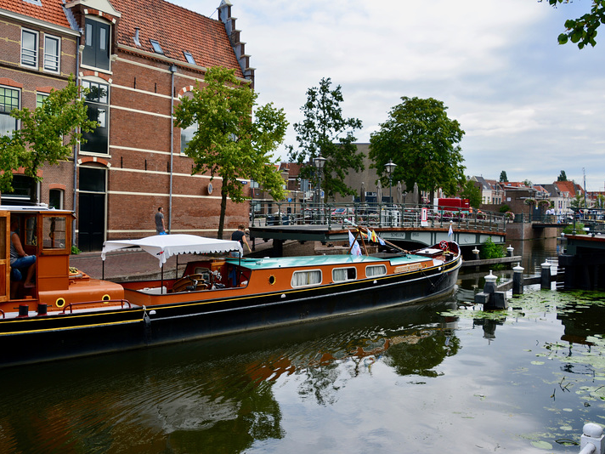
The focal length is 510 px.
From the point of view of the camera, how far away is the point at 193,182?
29.3 m

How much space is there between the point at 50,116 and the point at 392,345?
13599mm

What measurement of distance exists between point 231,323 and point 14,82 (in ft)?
51.8

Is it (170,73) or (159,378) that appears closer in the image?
(159,378)

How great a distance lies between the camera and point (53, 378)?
10405 millimetres

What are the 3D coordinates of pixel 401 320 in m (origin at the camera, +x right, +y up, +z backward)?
(3.17, -2.98, -16.36)

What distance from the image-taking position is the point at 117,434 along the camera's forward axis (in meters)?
8.15

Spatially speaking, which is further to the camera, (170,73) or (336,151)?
(336,151)

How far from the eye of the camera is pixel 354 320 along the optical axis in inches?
628

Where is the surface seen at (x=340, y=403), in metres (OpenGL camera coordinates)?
(0.70, -3.25, -9.45)

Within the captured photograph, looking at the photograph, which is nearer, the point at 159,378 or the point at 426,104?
the point at 159,378

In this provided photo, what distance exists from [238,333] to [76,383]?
443 cm

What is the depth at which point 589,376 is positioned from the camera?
34.9 feet

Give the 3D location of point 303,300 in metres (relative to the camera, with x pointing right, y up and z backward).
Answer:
(0.04, -2.16, -15.10)

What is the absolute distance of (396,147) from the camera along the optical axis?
141 ft

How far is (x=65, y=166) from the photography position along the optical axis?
23622 mm

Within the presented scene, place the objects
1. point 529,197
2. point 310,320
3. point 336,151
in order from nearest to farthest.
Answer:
point 310,320, point 336,151, point 529,197

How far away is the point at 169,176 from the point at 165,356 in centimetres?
1757

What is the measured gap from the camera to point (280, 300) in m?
14.6

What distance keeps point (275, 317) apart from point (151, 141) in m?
16.2

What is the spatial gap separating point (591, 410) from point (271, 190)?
56.4 feet

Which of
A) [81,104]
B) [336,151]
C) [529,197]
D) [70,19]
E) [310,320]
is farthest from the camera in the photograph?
[529,197]

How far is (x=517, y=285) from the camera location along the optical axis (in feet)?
65.5
